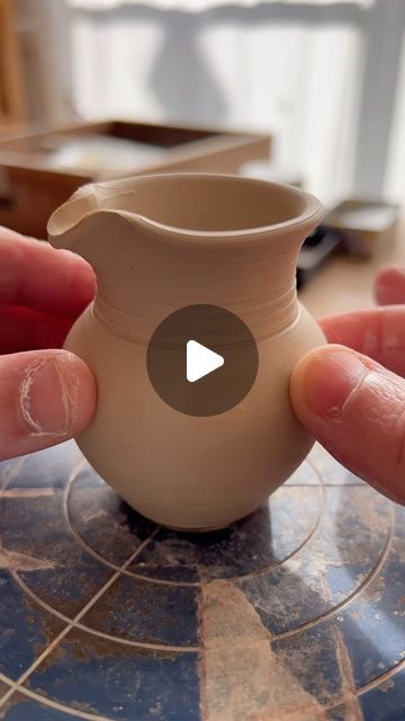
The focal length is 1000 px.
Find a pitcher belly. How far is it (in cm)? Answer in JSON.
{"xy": [191, 444], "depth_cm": 20.3}
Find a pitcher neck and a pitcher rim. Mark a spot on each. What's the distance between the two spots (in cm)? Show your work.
Pitcher neck: pixel (206, 285), depth ≈ 19.7 cm
Pitcher rim: pixel (191, 236), depth ≈ 18.8 cm
Difference in the image plane ≈ 0.9 cm
Depth difference = 19.7 − 18.8 = 0.9 cm
Distance = √(difference in the image plane² + depth difference²) = √(0.9² + 0.9²) = 1.3 cm
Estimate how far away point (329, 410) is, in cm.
20.2
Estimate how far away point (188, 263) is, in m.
0.193
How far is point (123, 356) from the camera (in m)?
0.207
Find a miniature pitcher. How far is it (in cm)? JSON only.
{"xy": [190, 339], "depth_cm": 20.1}
